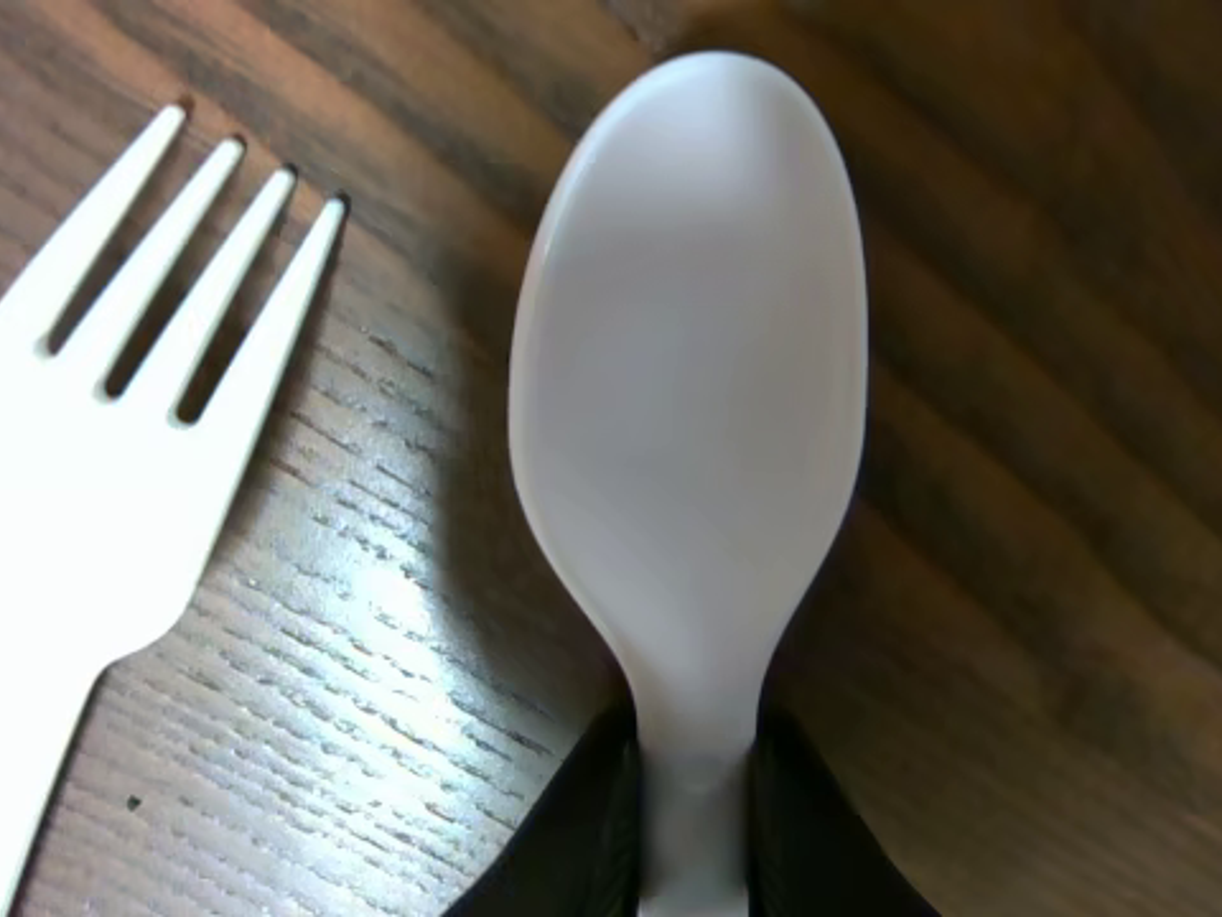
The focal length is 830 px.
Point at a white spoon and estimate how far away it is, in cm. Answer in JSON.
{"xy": [683, 383], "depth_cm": 7.8}
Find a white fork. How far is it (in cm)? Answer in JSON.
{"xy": [92, 482], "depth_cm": 8.2}
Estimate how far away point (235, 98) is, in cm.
7.6
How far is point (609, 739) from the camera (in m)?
0.08
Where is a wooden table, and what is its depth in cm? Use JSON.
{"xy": [1136, 459], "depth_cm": 8.8}
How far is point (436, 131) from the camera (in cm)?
7.7
